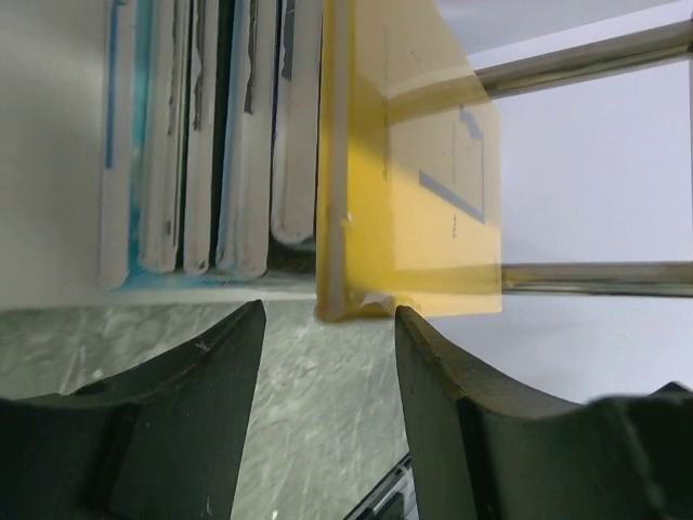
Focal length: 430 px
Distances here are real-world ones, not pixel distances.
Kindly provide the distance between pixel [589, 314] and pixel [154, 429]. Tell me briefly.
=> The Euclidean distance from pixel [589, 314] to pixel [154, 429] measures 0.749 m.
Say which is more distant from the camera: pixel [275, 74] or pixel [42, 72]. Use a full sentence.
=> Of the pair pixel [275, 74] and pixel [42, 72], the one farther out is pixel [42, 72].
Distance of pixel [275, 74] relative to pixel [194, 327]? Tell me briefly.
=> As the crow flies, pixel [194, 327] to pixel [275, 74] is 0.236 m.
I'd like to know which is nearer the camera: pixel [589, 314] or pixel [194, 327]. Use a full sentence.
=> Between pixel [589, 314] and pixel [194, 327], the one closer to the camera is pixel [194, 327].
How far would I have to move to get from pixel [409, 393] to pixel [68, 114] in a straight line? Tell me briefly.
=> As the crow flies, pixel [409, 393] to pixel [68, 114] is 0.204 m.
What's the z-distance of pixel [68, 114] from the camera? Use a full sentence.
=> From where the picture was taken, pixel [68, 114] is about 0.202 m away.
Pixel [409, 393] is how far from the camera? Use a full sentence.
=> From where the picture was taken, pixel [409, 393] is about 0.116 m away.
